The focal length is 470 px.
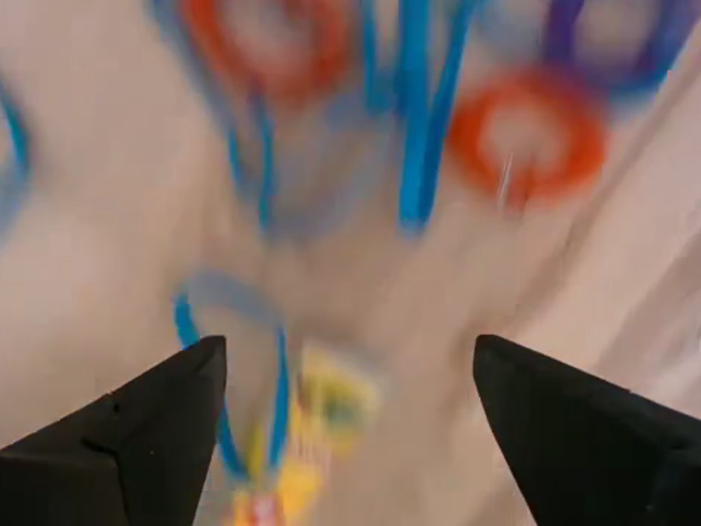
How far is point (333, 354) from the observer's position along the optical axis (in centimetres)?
17.6

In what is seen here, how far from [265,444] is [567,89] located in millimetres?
167

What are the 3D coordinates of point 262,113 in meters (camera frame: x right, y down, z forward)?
(-0.028, -0.048, 0.149)

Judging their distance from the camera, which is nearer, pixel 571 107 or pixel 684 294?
pixel 571 107

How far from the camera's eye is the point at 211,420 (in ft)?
0.298

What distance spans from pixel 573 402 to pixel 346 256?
0.332 feet

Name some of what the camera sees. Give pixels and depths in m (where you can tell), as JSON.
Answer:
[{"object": "thin blue ring", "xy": [230, 371]}, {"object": "yellow packet", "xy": [313, 440], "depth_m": 0.182}]

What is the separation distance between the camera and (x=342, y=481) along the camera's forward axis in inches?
7.48

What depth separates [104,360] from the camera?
0.517 feet

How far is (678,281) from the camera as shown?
0.200 m

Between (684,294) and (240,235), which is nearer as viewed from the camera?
(240,235)

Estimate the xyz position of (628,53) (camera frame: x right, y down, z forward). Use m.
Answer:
(0.095, -0.072, 0.171)

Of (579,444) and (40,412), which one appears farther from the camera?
(40,412)

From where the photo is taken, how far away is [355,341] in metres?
0.176

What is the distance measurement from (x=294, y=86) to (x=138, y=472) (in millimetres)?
122

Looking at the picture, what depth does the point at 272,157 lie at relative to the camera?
153mm

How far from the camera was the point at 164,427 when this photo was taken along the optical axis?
0.225ft

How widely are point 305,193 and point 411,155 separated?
3.8 centimetres
